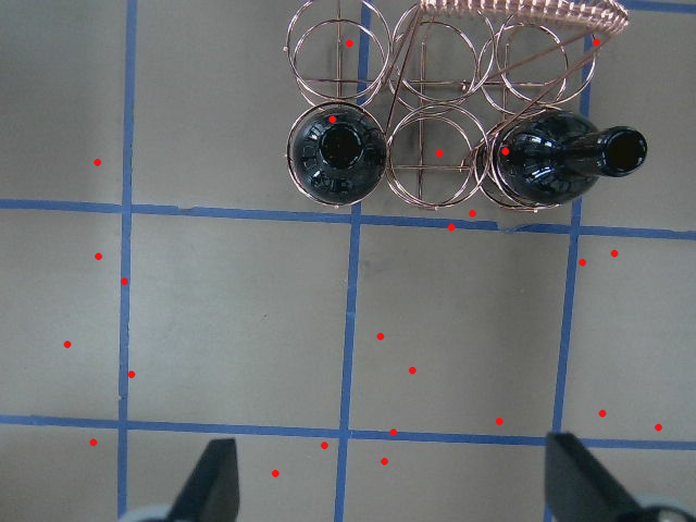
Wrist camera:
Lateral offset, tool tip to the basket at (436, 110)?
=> 7.8 cm right
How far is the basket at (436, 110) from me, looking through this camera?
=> Approximately 53.2 cm
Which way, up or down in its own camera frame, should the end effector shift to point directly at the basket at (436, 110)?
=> Up
